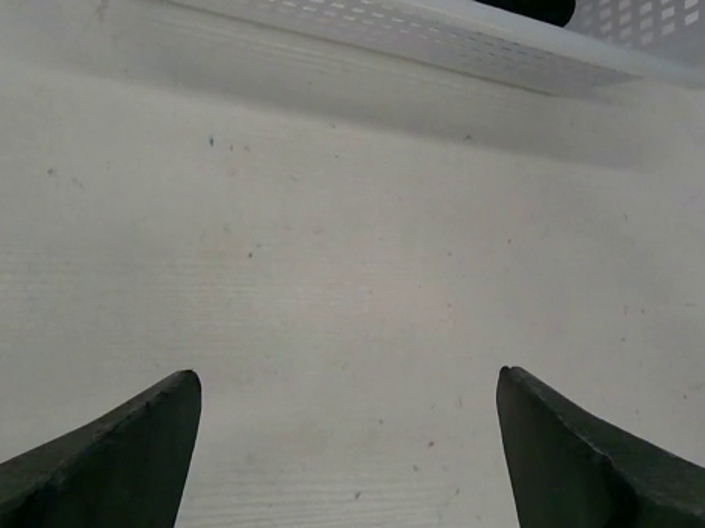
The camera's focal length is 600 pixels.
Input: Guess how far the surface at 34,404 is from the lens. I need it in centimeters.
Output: Depth: 27.2 centimeters.
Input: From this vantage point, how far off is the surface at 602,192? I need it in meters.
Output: Estimated at 0.405 meters.
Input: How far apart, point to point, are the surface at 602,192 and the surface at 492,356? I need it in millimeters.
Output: roughly 146 millimeters
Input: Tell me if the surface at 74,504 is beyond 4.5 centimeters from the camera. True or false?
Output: true
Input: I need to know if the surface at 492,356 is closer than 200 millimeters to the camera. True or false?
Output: false
